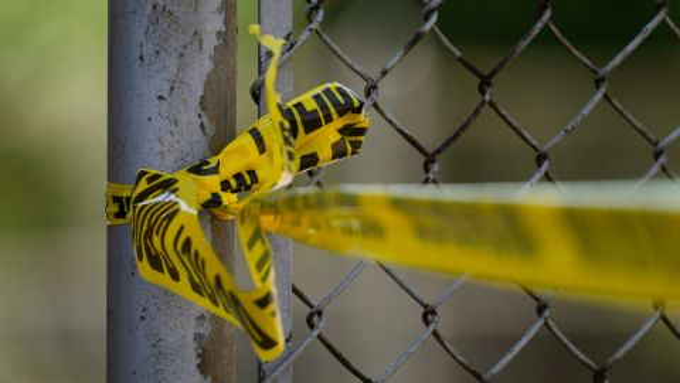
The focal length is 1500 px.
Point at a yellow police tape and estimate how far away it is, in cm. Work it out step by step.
Pixel: (220, 192)
Opposite edges: (169, 288), (330, 84)
Span in pixels = sqrt((330 - 169)**2 + (288 - 84)**2) = 260 px
Physical span ~ 15.0 cm
Distance from the camera = focal length * physical span / span in pixels = 1500 * 15.0 / 260 = 86.5 cm
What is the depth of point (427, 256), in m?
0.75
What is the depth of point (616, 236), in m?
0.72
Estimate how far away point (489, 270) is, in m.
0.74
